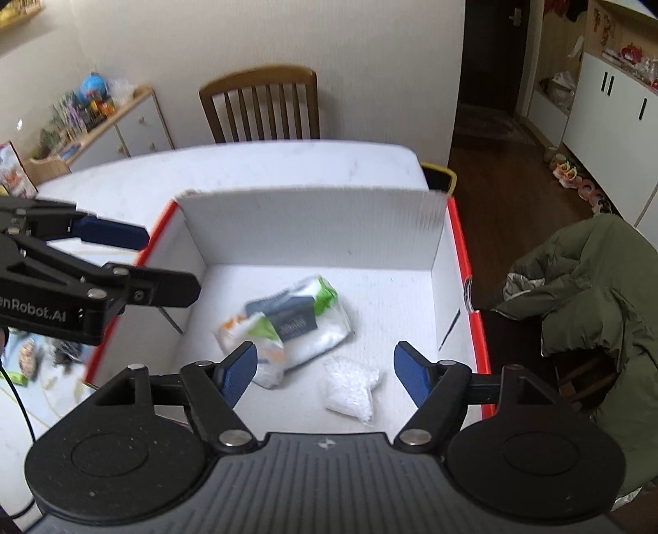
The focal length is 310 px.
Between the box @ 312,230 and the small bag @ 350,388, which is at greater depth?
(A) the box (B) the small bag
-> (A)
How far into the scene is the large packet @ 304,324, counting from the camera?
(A) 0.558 m (B) 1.145 m (C) 0.272 m
-> (C)
Pixel 316,418 — depth?
(A) 0.161 m (B) 0.248 m (C) 0.381 m
-> (B)
Compared with pixel 558,164, is pixel 373,196 farther from the camera?
(A) No (B) Yes
-> (A)
From the camera, how far is pixel 476,43?
(A) 1.825 m (B) 3.823 m
-> (A)
What's the straight distance from the large packet @ 304,324 over to the small bag @ 350,388?
(A) 0.069 m (B) 0.248 m (C) 0.131 m
-> (A)
